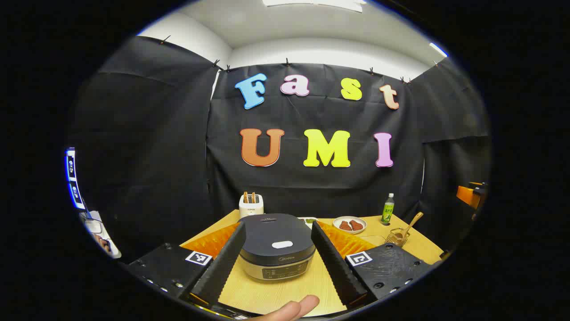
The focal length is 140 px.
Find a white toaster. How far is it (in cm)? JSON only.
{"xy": [251, 204], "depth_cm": 64.1}
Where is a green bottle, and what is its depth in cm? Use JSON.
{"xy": [388, 208], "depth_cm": 61.1}
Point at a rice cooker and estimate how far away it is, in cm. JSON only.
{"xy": [277, 251], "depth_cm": 24.7}
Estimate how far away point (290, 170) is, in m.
1.00
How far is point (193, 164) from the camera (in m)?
0.85
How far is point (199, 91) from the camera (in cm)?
81.2
